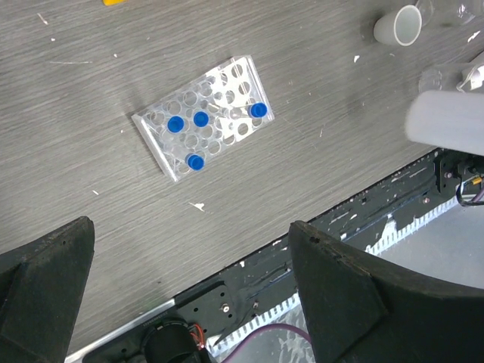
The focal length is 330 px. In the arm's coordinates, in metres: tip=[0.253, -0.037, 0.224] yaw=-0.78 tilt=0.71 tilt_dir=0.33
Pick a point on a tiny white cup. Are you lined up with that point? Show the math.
Tiny white cup: pixel (397, 28)
Where the gripper would land if it went straight down: (119, 153)
Gap right in the picture: about 0.335 m
Gap up in the picture: about 0.140 m
Picture right, in the arm's axes = (cos(yaw), sin(yaw)) = (cos(-0.78), sin(-0.78)) = (0.711, -0.703)
Picture up, in the arm's axes = (-sin(yaw), cos(yaw)) = (0.703, 0.711)
Move = gap right * picture right + gap up * picture up = 0.335 * (0.711, -0.703) + 0.140 * (0.703, 0.711) = (0.337, -0.136) m
New position = tip + move = (0.253, -0.037) + (0.337, -0.136) = (0.590, -0.173) m
Distance to move = sqrt(0.337^2 + (-0.136)^2) = 0.363 m
Lined up (within 0.02 m)? 0.363 >= 0.02, so no
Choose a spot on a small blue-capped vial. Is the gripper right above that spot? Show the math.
Small blue-capped vial: pixel (201, 117)
Where the gripper would land if it went straight down: (119, 153)
Gap right in the picture: about 0.058 m
Gap up in the picture: about 0.039 m
Picture right, in the arm's axes = (cos(yaw), sin(yaw)) = (cos(-0.78), sin(-0.78)) = (0.711, -0.703)
Picture up, in the arm's axes = (-sin(yaw), cos(yaw)) = (0.703, 0.711)
Move = gap right * picture right + gap up * picture up = 0.058 * (0.711, -0.703) + 0.039 * (0.703, 0.711) = (0.069, -0.013) m
New position = tip + move = (0.253, -0.037) + (0.069, -0.013) = (0.322, -0.050) m
Distance to move = sqrt(0.069^2 + (-0.013)^2) = 0.070 m
Lined up (within 0.02 m)? 0.070 >= 0.02, so no
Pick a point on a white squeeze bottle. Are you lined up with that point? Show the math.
White squeeze bottle: pixel (459, 121)
Where the gripper would land if it went straight down: (119, 153)
Gap right in the picture: about 0.352 m
Gap up in the picture: about 0.033 m
Picture right, in the arm's axes = (cos(yaw), sin(yaw)) = (cos(-0.78), sin(-0.78)) = (0.711, -0.703)
Picture up, in the arm's axes = (-sin(yaw), cos(yaw)) = (0.703, 0.711)
Move = gap right * picture right + gap up * picture up = 0.352 * (0.711, -0.703) + 0.033 * (0.703, 0.711) = (0.273, -0.224) m
New position = tip + move = (0.253, -0.037) + (0.273, -0.224) = (0.526, -0.261) m
Distance to move = sqrt(0.273^2 + (-0.224)^2) = 0.353 m
Lined up (within 0.02 m)? 0.353 >= 0.02, so no
